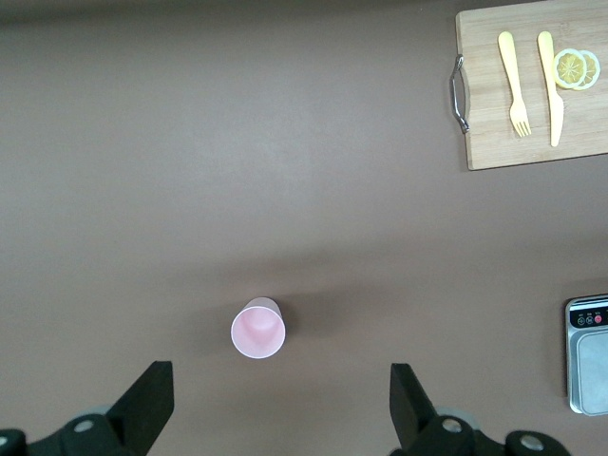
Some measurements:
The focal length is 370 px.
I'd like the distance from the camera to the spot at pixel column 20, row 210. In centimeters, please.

In camera coordinates, the spot at pixel column 20, row 210 has a depth of 56.1 cm.

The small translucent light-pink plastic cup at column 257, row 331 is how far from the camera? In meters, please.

The distance from the camera to the small translucent light-pink plastic cup at column 257, row 331 is 0.584 m.

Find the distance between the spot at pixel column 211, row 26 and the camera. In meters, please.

Along the camera's viewing axis, the spot at pixel column 211, row 26 is 0.546 m out.

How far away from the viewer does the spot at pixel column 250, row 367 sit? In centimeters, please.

Relative to the camera, the spot at pixel column 250, row 367 sits at a depth of 60.9 cm.

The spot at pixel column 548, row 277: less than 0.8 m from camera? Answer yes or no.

yes

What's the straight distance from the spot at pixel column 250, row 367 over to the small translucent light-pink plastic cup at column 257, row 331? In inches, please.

distance from the spot at pixel column 250, row 367 to the small translucent light-pink plastic cup at column 257, row 331 is roughly 2.9 in

